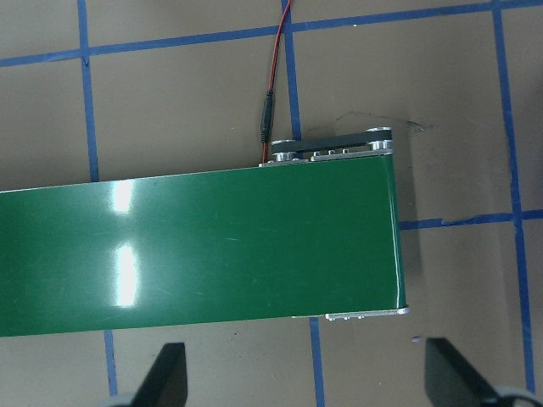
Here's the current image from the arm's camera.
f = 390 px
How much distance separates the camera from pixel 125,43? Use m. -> 0.464 meters
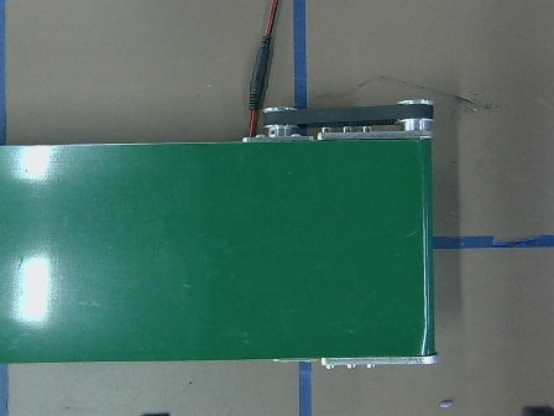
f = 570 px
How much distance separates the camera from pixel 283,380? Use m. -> 0.464 meters
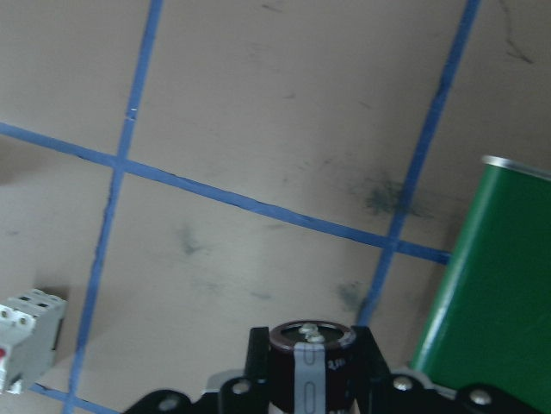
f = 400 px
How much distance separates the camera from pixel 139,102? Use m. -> 0.338 meters
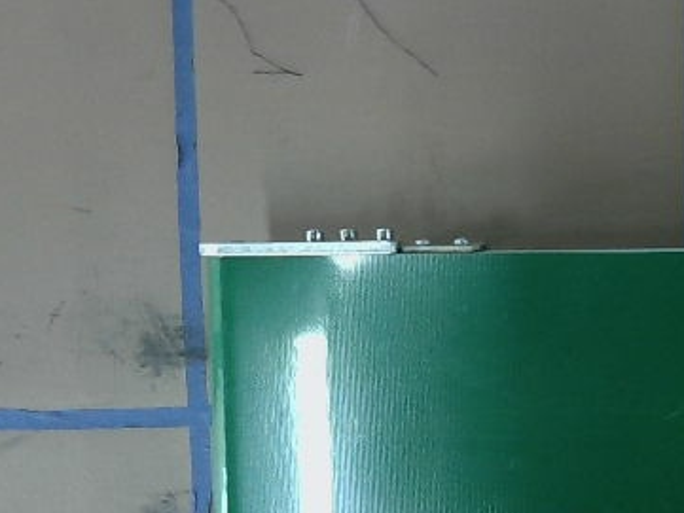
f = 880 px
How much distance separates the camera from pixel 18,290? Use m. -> 0.457 meters
